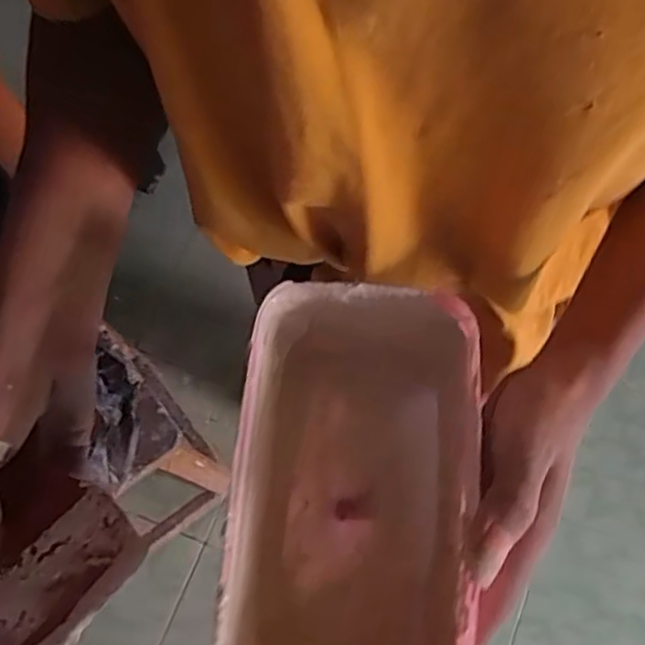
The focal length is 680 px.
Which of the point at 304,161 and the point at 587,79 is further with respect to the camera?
the point at 304,161

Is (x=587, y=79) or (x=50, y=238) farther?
(x=50, y=238)

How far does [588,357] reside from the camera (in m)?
0.343

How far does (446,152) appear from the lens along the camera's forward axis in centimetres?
30.5

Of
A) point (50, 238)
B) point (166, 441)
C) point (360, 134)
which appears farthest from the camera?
point (166, 441)

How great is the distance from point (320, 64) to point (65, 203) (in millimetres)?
184

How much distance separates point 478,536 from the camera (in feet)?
0.925

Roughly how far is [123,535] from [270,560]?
78 millimetres

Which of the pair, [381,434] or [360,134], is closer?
[360,134]

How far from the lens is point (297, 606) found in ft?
1.129

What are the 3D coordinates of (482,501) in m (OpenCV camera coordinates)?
(0.070, 0.078, 0.292)

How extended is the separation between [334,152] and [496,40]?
83 mm

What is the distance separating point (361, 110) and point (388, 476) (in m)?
0.192

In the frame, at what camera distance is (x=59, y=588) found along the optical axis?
330 mm

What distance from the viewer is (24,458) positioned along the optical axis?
0.356 m

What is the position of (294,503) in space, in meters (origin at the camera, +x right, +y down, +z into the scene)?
(-0.015, 0.099, 0.370)

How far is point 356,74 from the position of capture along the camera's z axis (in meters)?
0.262

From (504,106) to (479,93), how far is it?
0.011 m

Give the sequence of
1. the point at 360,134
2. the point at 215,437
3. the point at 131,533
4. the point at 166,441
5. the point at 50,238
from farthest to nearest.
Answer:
the point at 215,437 → the point at 166,441 → the point at 50,238 → the point at 131,533 → the point at 360,134

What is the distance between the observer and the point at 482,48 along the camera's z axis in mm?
237

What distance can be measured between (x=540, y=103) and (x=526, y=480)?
0.153 m

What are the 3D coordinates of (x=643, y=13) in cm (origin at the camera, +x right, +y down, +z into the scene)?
(9.8, -9.5, 21.0)

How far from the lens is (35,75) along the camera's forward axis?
0.400 meters
